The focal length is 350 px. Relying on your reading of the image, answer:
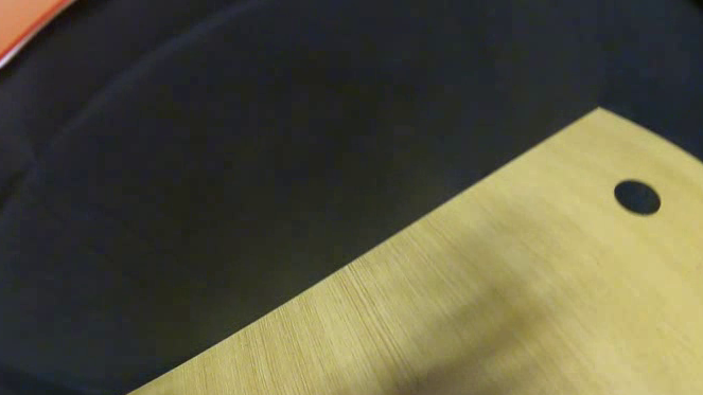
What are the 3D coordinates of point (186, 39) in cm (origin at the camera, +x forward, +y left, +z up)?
(17.7, 9.7, 12.2)

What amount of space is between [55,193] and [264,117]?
0.173 metres

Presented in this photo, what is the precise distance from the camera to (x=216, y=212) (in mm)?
261

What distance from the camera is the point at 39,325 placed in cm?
22.8

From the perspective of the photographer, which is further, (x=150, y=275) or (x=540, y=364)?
(x=150, y=275)

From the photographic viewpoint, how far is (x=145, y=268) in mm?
257

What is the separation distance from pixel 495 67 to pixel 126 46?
0.305 meters

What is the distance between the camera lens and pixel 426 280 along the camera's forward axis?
31.0 cm

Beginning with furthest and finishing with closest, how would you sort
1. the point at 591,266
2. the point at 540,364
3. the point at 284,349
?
the point at 284,349
the point at 591,266
the point at 540,364

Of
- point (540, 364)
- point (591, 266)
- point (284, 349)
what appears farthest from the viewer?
point (284, 349)

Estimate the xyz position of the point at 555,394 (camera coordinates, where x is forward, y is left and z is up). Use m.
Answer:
(0.177, -0.159, -0.149)

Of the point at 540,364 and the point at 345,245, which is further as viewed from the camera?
the point at 345,245

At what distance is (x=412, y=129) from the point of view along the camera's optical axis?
0.299 metres

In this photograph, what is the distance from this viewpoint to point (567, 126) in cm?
39.7

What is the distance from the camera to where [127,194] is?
21.7 cm

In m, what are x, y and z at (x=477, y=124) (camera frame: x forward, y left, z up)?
(0.328, -0.129, 0.090)

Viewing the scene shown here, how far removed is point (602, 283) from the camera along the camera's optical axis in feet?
0.755

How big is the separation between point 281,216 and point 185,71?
0.161 metres

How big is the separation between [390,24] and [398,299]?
0.889 ft

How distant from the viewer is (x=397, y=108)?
27.8 cm

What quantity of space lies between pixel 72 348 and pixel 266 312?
10.02 inches

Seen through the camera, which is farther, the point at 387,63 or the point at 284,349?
the point at 284,349

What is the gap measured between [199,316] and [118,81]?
27.6 cm
